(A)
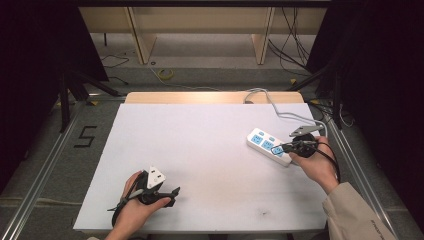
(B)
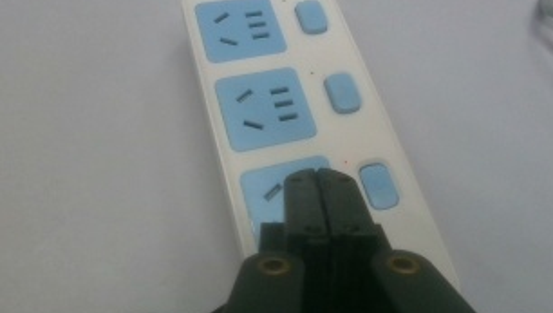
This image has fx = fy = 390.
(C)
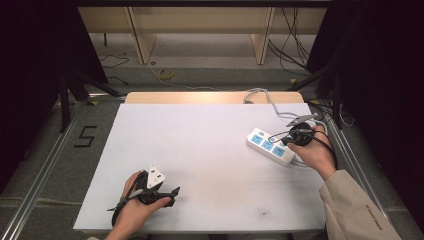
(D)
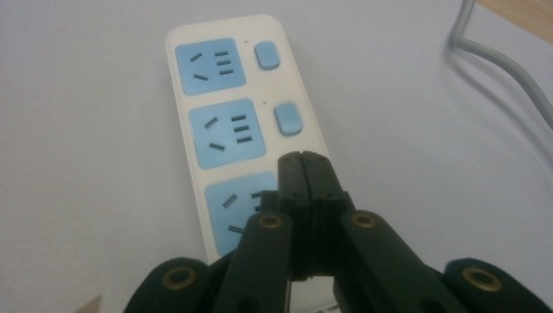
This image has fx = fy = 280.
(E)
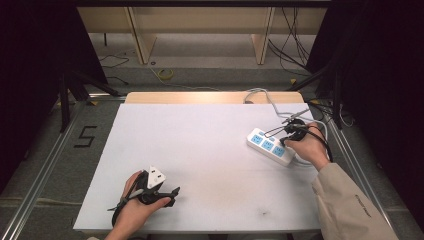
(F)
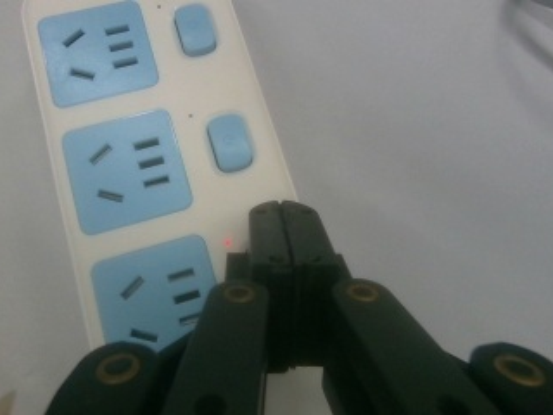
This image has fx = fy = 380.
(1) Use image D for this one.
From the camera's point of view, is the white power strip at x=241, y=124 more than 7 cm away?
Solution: yes
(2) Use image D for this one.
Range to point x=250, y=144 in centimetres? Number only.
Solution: 14.4
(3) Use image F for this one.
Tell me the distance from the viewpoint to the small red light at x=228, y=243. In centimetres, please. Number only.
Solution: 11.1
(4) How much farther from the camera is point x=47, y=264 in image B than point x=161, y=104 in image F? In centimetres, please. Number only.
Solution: 3.5
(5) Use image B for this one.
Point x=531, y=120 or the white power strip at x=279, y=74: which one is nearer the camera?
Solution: white power strip at x=279, y=74
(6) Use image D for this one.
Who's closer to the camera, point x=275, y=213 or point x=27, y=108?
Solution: point x=275, y=213
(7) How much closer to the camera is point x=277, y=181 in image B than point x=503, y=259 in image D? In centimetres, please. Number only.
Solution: 2.6
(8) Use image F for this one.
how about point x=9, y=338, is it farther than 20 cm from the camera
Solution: no
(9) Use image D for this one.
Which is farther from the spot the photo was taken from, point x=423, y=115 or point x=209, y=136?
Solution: point x=423, y=115
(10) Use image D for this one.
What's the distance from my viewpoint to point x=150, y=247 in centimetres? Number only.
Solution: 15.1
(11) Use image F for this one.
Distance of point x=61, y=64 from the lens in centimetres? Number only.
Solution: 11.5
